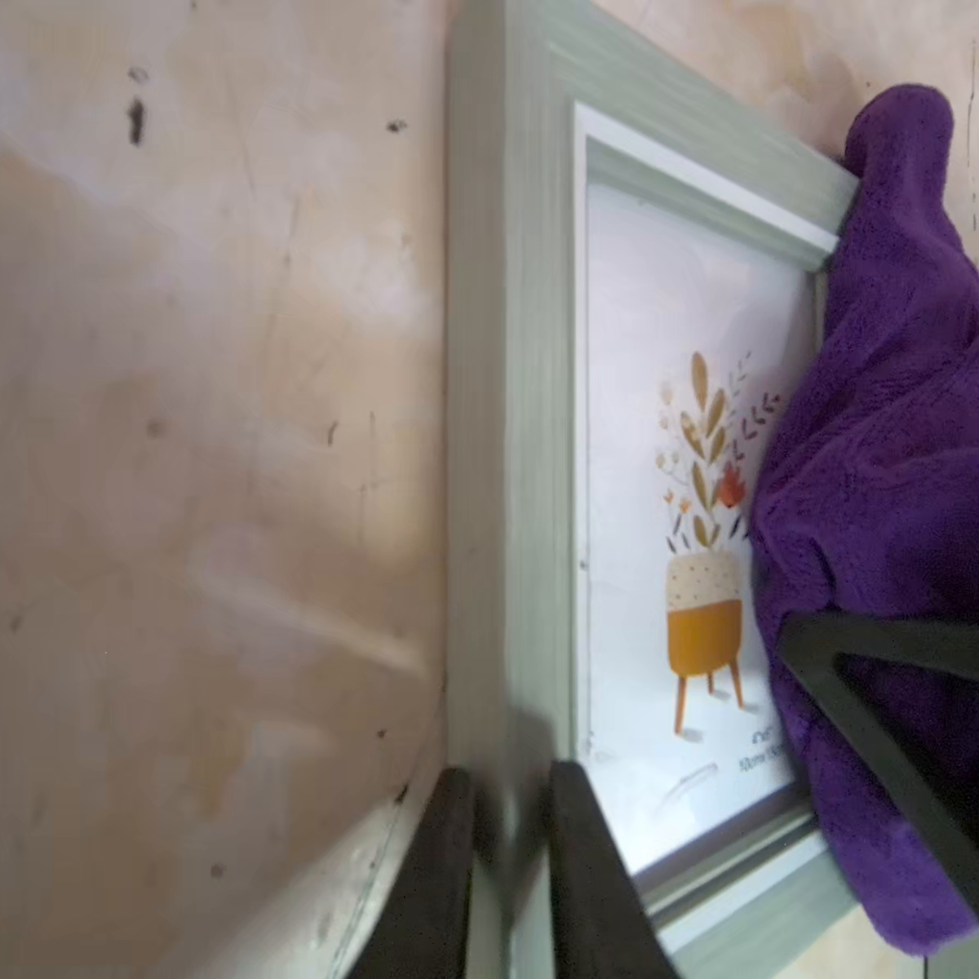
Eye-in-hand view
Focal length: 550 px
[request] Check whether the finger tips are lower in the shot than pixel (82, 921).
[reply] No.
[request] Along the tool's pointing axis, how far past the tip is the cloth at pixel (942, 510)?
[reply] 3.7cm.
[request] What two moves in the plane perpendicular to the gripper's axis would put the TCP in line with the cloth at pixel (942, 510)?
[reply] Right by 9.2cm and up by 3.2cm.
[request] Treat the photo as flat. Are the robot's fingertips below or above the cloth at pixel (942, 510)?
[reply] Below.
